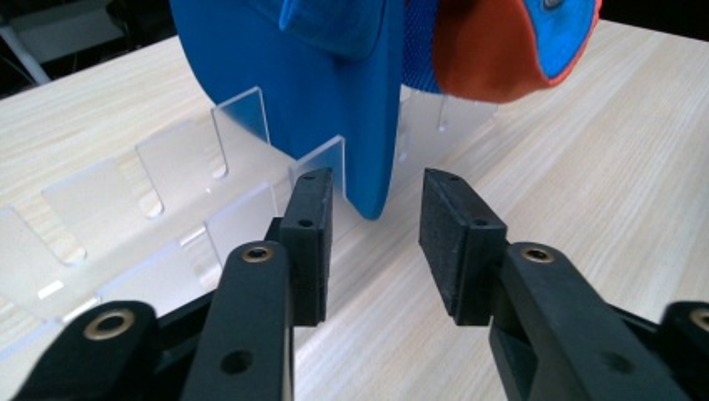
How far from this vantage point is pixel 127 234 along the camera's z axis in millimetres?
189

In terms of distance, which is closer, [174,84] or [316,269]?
[316,269]

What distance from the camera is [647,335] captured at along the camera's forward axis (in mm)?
64

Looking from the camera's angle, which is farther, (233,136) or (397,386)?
(233,136)

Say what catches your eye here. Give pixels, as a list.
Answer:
- clear slotted rack (168, 201)

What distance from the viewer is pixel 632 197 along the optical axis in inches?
8.41

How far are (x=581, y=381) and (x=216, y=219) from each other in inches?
4.54

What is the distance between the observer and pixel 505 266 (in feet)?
0.249

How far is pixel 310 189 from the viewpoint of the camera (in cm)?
10.1

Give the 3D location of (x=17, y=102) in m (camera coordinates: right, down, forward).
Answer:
(-0.301, -0.088, 0.322)

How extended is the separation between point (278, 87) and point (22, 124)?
26.2 centimetres

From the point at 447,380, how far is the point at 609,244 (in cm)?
11.7

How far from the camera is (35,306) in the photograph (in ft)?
0.598

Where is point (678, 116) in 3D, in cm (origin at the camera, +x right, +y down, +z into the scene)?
(23.7, -6.2, 26.4)

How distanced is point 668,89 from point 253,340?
0.370 m

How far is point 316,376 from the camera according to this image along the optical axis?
6.17 inches

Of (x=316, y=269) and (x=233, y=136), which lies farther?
(x=233, y=136)

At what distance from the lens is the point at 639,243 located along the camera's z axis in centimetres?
19.2
